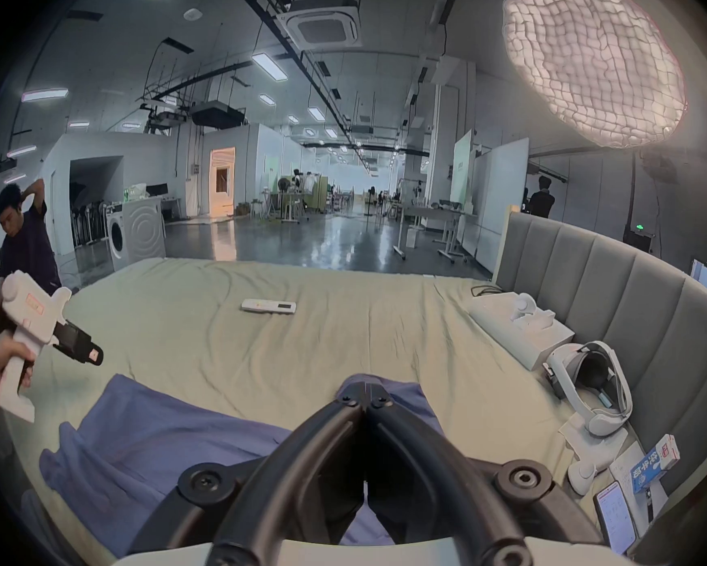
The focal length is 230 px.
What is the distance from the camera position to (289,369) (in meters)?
0.43

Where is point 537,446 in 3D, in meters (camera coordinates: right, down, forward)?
(0.311, 0.277, 0.240)

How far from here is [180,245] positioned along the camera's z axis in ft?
11.39

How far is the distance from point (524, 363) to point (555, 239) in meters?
0.45

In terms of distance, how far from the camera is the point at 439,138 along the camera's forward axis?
4.90 metres

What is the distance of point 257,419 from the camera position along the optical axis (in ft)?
1.00

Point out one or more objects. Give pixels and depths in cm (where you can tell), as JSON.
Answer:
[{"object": "grey headboard", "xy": [631, 290]}, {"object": "white box", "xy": [518, 326], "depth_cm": 49.4}, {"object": "headset", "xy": [588, 382]}, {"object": "person", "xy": [25, 238]}, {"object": "phone", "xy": [613, 513]}, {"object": "blue fabric", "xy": [163, 431]}]

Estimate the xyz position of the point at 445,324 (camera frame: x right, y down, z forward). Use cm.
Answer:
(26.1, 11.8, 61.8)

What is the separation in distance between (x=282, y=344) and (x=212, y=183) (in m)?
8.02

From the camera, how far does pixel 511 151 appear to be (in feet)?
6.99

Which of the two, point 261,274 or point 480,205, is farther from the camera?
point 480,205

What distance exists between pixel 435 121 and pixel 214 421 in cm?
676.5

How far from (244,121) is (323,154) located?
9.460 feet

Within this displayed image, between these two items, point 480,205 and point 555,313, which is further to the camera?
point 480,205

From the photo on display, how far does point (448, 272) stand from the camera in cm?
271.8

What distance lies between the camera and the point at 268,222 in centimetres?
548.7

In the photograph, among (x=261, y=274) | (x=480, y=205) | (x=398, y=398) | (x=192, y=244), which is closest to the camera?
(x=398, y=398)

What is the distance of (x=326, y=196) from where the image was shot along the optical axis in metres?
6.54
